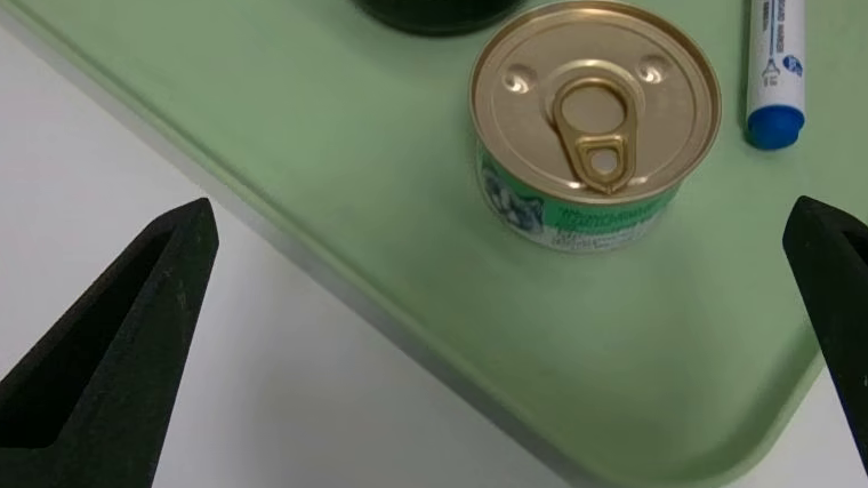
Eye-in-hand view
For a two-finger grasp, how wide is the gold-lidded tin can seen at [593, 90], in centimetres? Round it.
7 centimetres
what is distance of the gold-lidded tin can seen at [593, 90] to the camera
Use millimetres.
201 millimetres
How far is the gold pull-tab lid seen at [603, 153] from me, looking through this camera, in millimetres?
191 millimetres
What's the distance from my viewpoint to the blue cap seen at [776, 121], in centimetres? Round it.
22 centimetres
